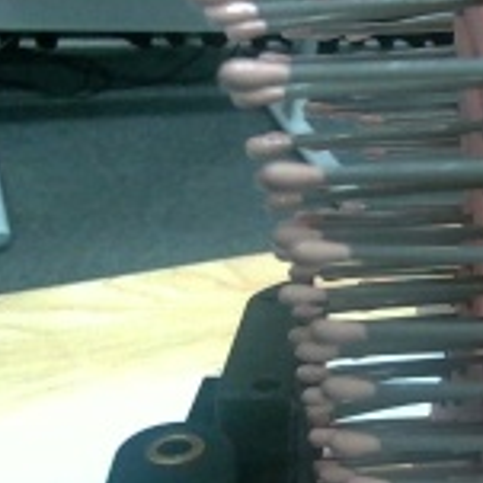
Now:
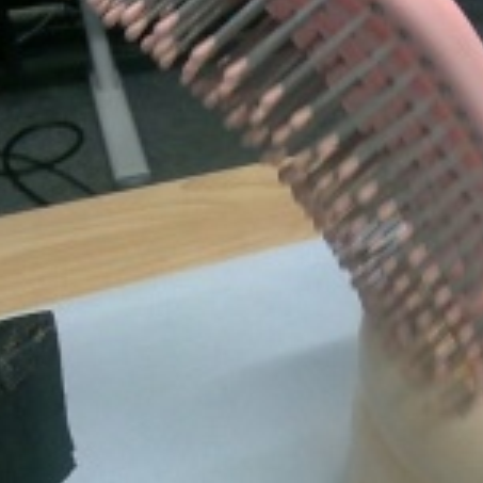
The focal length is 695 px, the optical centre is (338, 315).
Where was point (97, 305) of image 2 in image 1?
out of view
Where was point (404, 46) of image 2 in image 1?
moved
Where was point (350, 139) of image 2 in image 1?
moved
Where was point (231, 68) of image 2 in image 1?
moved
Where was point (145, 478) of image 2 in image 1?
out of view
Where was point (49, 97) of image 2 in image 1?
out of view
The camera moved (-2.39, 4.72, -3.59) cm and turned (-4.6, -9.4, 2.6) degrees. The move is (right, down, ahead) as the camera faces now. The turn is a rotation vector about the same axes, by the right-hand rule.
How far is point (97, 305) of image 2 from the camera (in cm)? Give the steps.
Same point in image 1: out of view, so can't triangulate
Depth by eye ≈ 30.3 cm
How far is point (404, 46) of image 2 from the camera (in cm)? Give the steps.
Same point in image 1: it moved, so can't triangulate
Depth by eye ≈ 8.9 cm
